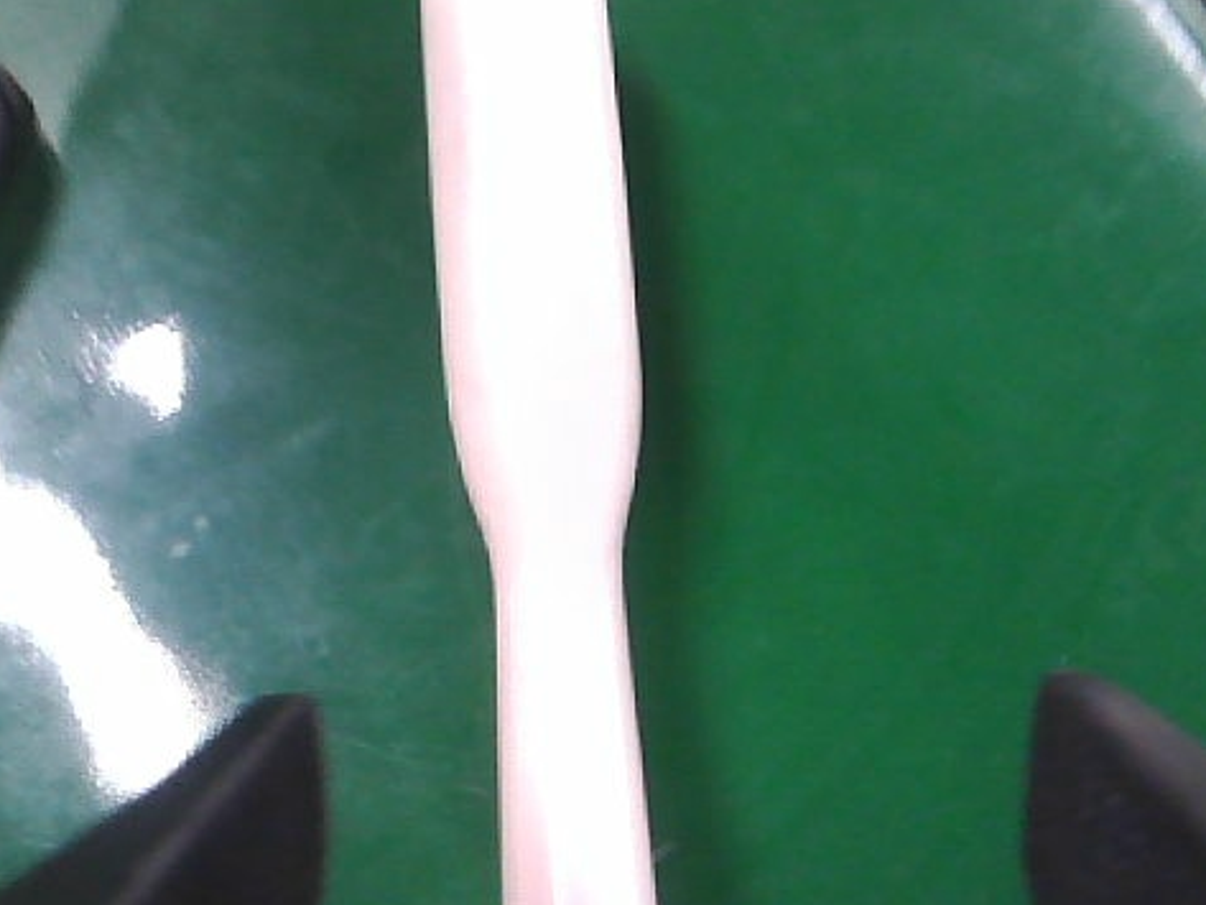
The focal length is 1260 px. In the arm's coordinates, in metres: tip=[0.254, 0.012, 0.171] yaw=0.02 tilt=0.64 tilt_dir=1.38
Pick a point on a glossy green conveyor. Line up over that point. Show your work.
Glossy green conveyor: at (1041, 368)
Going straight down, the gripper lands at: (576, 774)
Gap right in the picture ≈ 0.125 m
Gap up in the picture ≈ 0.105 m
Picture right, in the arm's axes = (cos(yaw), sin(yaw)) = (cos(0.02), sin(0.02)) = (1.000, 0.020)
Picture up, in the arm's axes = (-sin(yaw), cos(yaw)) = (-0.020, 1.000)
Move = gap right · picture right + gap up · picture up = 0.125 · (1.000, 0.020) + 0.105 · (-0.020, 1.000) = (0.123, 0.107) m
New position = tip + move = (0.254, 0.012) + (0.123, 0.107) = (0.377, 0.119) m
Length of the move = √(0.123² + 0.107²) = 0.163 m
Lined up before the move (within 0.02 m)? 0.163 ≥ 0.02, so no
